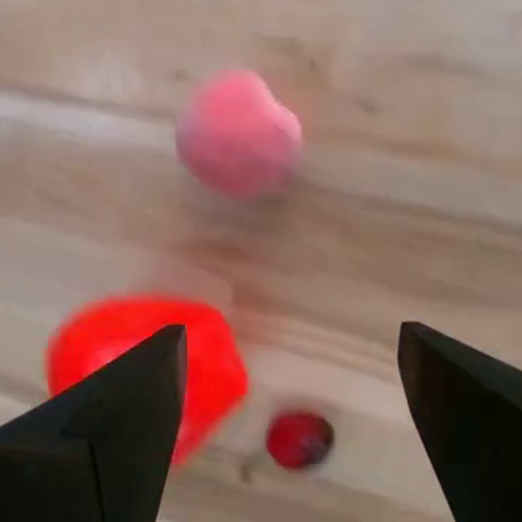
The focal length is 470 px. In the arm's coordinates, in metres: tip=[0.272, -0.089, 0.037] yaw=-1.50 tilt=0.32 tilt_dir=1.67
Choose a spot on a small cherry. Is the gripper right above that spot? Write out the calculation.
Small cherry: pixel (300, 434)
Spot straight below the gripper: (333, 270)
Gap right in the picture: about -0.005 m
Gap up in the picture: about -0.056 m
Picture right, in the arm's axes = (cos(yaw), sin(yaw)) = (cos(-1.50), sin(-1.50)) = (0.071, -0.997)
Picture up, in the arm's axes = (-sin(yaw), cos(yaw)) = (0.997, 0.071)
Move = gap right * picture right + gap up * picture up = -0.005 * (0.071, -0.997) + (-0.056) * (0.997, 0.071) = (-0.056, 0.001) m
New position = tip + move = (0.272, -0.089) + (-0.056, 0.001) = (0.216, -0.088) m
Length of the move = sqrt((-0.056)^2 + 0.001^2) = 0.056 m
Lined up (within 0.02 m)? 0.056 >= 0.02, so no
